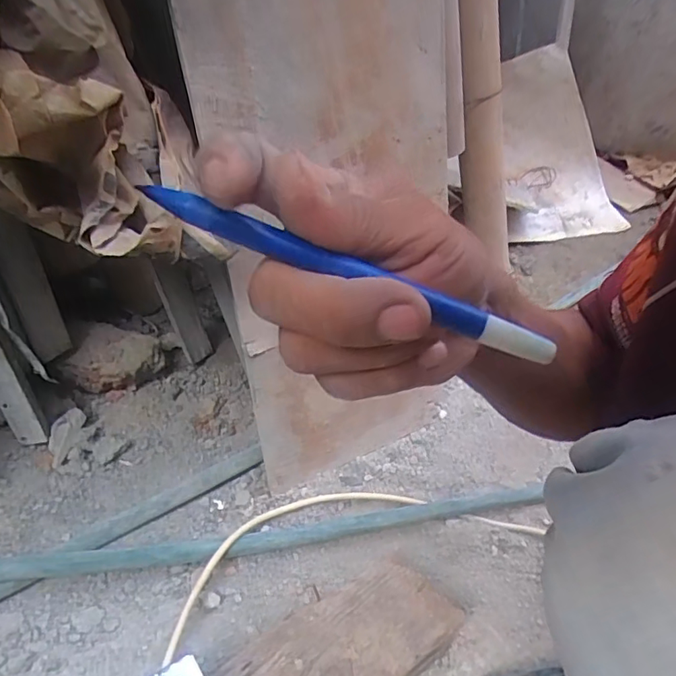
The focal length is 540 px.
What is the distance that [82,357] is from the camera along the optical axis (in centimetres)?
58.9

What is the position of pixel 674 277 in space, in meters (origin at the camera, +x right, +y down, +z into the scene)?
(0.162, -0.029, 0.258)

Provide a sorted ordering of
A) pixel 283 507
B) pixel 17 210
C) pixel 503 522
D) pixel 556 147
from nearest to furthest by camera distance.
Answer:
pixel 17 210 → pixel 283 507 → pixel 503 522 → pixel 556 147

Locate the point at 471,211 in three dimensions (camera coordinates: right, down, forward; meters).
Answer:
(0.204, -0.193, 0.818)

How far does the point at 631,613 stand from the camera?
171 mm

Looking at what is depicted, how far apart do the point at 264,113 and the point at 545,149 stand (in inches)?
35.08

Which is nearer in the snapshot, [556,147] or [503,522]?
[503,522]

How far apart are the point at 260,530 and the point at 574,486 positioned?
0.393m

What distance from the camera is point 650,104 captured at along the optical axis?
1183mm

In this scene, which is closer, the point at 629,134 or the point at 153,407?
the point at 153,407

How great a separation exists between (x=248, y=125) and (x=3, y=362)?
12.50 inches

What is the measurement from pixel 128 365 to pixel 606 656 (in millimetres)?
533

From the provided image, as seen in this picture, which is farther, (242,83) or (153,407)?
(153,407)

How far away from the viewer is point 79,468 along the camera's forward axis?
21.61 inches

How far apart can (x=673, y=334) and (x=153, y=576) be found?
46.8 centimetres

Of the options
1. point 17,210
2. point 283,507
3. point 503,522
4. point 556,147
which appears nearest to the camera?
point 17,210

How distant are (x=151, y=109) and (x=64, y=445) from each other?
354 mm

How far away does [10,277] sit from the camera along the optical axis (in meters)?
0.499

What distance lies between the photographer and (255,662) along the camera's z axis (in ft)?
1.360

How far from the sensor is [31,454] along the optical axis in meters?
0.546

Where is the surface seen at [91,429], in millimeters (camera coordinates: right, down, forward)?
(-262, 97, 571)

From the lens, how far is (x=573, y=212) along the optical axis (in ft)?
3.650

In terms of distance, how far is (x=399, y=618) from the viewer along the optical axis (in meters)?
0.459
